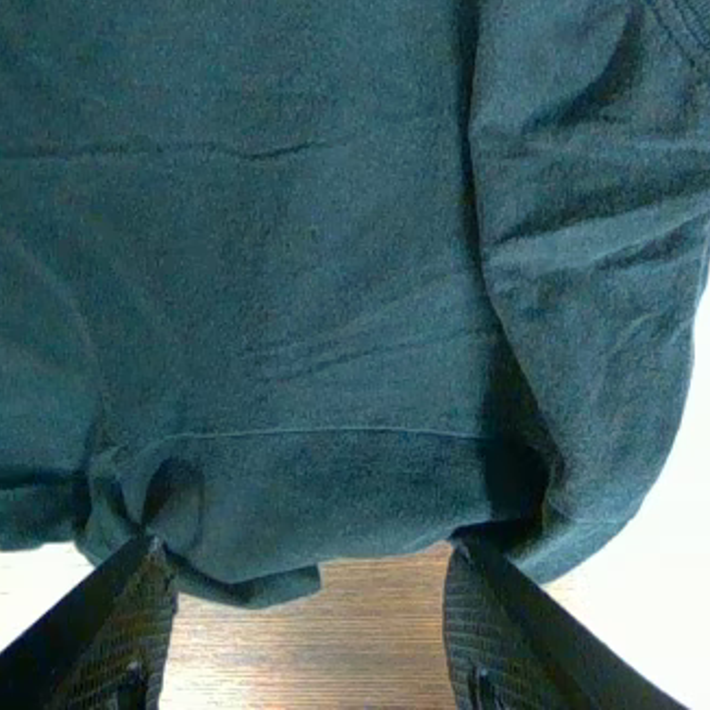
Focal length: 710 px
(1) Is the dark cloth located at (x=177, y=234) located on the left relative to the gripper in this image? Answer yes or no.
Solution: yes
